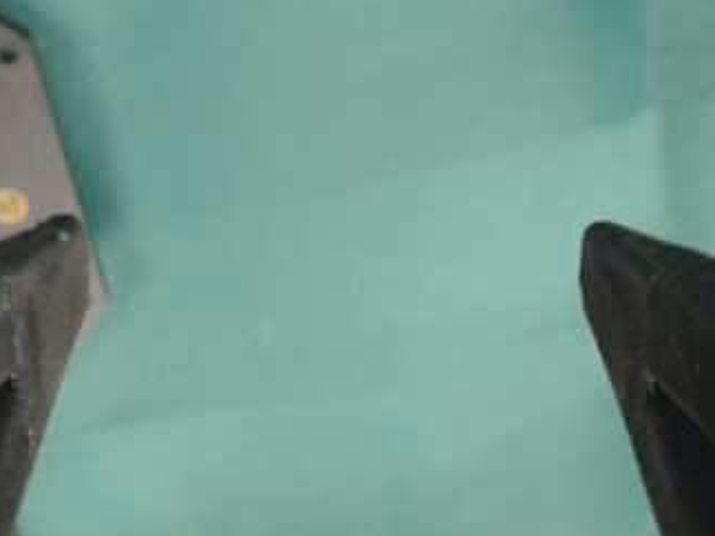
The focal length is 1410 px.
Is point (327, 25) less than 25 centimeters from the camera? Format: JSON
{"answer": false}
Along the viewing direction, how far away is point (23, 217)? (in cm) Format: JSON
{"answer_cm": 41.3}
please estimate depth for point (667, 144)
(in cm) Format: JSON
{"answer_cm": 44.8}
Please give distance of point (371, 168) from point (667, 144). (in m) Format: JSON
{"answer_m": 0.095}
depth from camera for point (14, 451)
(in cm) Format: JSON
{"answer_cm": 14.4}
